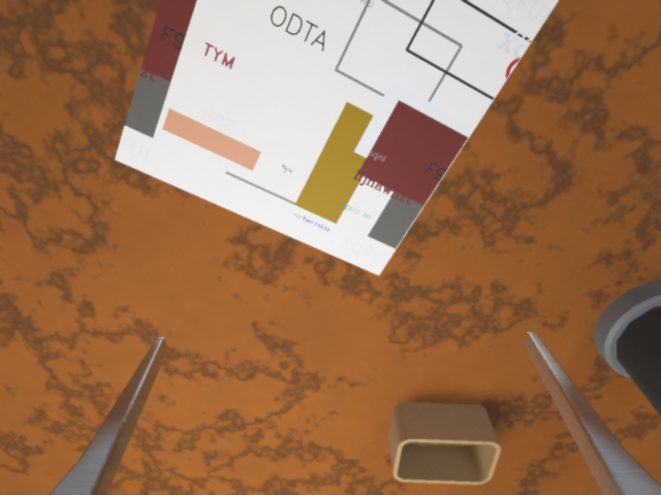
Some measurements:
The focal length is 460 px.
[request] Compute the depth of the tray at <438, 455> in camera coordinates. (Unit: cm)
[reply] 44.3 cm, roughly.
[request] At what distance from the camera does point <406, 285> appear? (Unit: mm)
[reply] Somewhere near 366 mm.
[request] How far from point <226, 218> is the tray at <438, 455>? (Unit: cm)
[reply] It comes to 30.6 cm.
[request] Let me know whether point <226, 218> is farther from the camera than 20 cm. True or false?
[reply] True
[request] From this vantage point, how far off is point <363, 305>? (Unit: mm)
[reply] I'd estimate 376 mm.
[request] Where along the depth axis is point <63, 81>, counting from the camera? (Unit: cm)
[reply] It's about 29.3 cm away.
